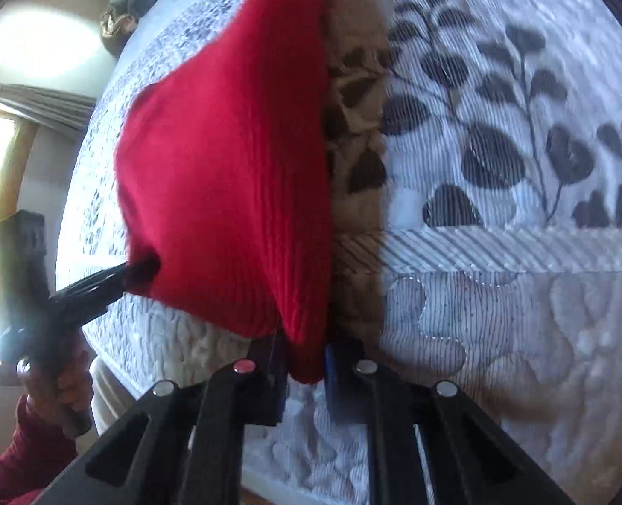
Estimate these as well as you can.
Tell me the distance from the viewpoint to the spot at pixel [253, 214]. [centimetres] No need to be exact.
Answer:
11 centimetres.
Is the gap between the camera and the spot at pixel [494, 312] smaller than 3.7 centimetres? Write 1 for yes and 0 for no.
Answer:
0
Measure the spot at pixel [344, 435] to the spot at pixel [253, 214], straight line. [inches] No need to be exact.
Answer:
5 inches.
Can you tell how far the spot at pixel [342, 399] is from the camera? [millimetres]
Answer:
67 millimetres.
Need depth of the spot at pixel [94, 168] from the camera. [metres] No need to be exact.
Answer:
0.51 metres.
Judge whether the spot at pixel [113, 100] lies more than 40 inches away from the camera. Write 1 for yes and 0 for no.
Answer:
0
